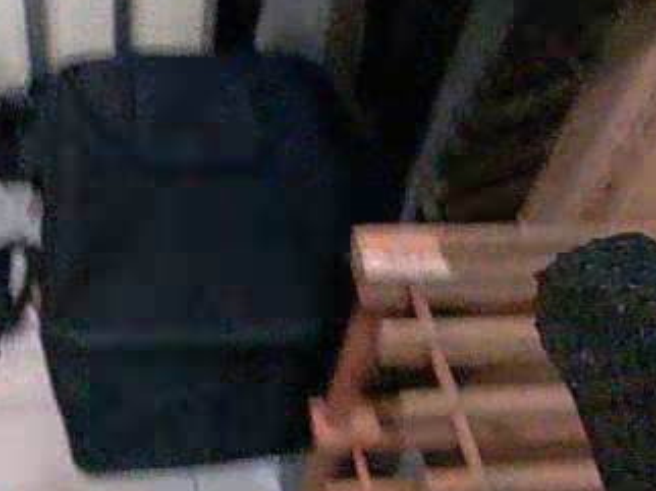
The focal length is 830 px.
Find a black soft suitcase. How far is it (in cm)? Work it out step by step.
Position in the image: (208, 180)
Endpoints: (29, 154), (354, 132)
Apparent span = sqrt((354 - 29)^2 + (154 - 132)^2) = 326 px
True span ≈ 34.3 cm
Depth = focal length * true span / apparent span = 830 * 34.3 / 326 = 87.3 cm
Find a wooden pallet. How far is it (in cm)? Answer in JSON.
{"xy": [426, 489], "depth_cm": 35.7}
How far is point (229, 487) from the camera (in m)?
0.804
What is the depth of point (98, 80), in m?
0.910
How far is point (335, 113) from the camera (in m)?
0.894
